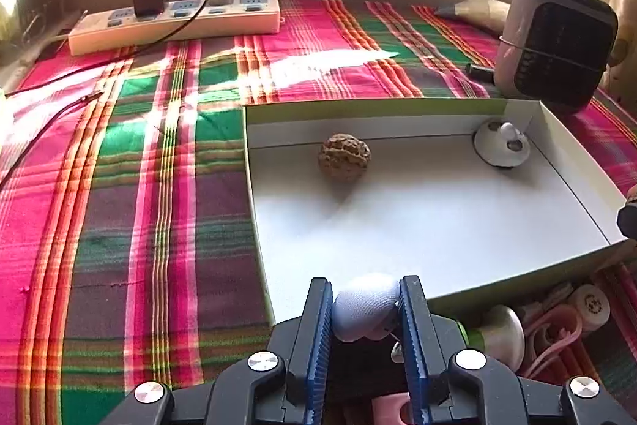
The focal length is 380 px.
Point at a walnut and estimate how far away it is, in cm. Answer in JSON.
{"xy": [344, 156], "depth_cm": 21.7}
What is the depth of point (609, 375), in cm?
16.3
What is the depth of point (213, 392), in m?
0.065
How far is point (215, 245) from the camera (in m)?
0.188
